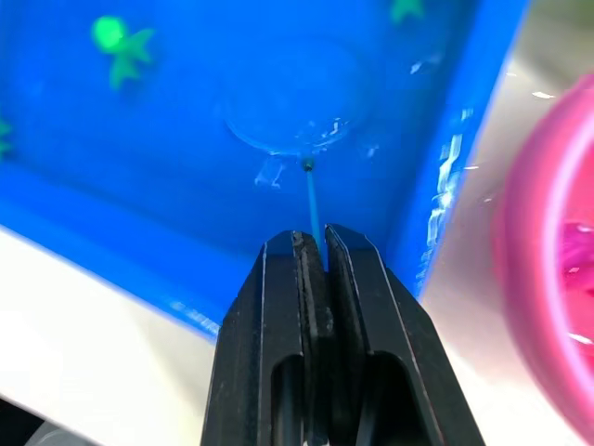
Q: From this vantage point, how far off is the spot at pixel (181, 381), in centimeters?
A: The depth is 19.3 centimeters.
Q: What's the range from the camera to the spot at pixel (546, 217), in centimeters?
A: Roughly 8.5 centimeters.
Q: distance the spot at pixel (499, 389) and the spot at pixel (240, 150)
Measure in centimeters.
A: My estimate is 15.2 centimeters.
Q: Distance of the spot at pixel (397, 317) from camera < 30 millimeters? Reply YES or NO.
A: NO.
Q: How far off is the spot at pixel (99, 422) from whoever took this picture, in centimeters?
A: I'd estimate 20.6 centimeters.
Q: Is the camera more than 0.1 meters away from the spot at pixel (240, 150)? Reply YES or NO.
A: YES.
